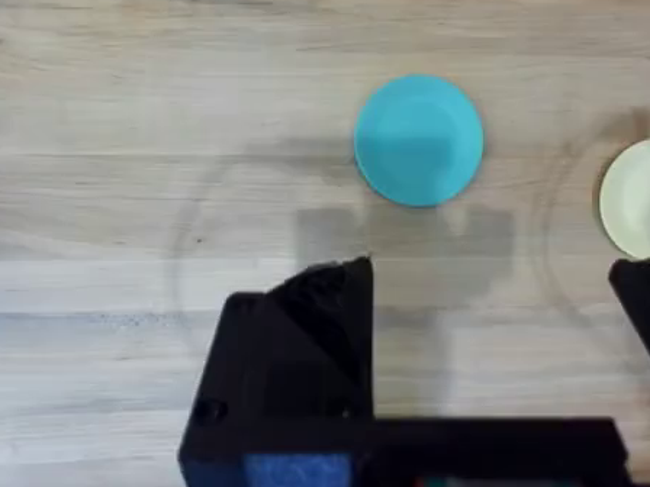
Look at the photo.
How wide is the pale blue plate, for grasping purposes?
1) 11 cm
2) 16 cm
1
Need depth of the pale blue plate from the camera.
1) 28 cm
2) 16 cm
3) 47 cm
3
